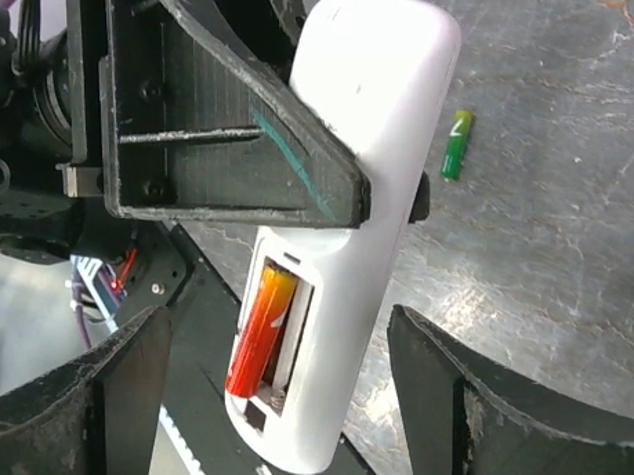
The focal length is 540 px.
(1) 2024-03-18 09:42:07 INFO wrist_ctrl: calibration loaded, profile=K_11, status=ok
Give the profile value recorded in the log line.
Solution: K_11
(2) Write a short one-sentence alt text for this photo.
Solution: A black gripper holds a white device with an open battery compartment above a grey surface.
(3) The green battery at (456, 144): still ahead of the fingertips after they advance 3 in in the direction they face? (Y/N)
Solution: Y
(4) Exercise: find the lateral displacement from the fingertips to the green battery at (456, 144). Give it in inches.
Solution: 4.3 to the right
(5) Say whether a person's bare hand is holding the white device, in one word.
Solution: No
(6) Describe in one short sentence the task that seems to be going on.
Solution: A robot seems to be changing the batteries in a white remote-like device.
